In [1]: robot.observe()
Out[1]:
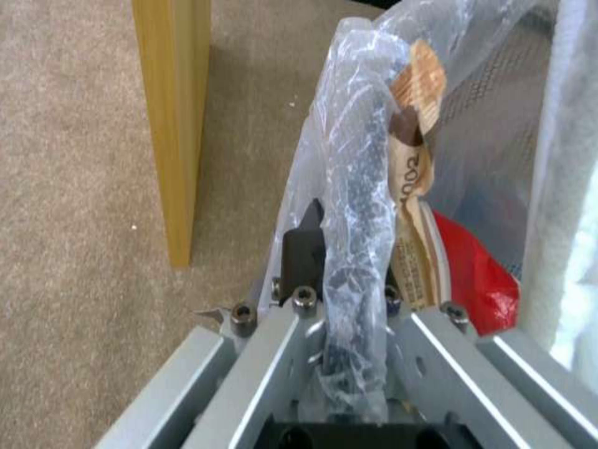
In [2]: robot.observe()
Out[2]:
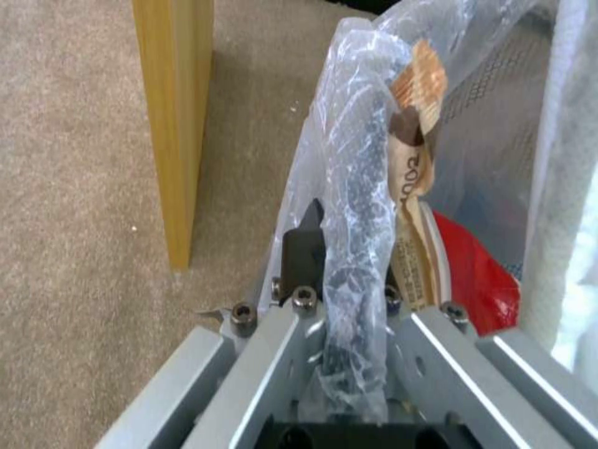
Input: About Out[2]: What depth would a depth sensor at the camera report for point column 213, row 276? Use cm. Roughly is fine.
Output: 42 centimetres
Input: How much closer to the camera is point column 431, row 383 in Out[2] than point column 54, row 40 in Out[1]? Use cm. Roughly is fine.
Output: 43 centimetres
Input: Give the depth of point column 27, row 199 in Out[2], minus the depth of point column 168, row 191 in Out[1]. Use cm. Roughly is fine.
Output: 9 centimetres
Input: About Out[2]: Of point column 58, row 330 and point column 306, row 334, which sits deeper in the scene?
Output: point column 58, row 330
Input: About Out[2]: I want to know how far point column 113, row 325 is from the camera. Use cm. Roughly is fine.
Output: 36 centimetres
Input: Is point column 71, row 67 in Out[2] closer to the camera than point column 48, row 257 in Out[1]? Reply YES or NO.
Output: NO
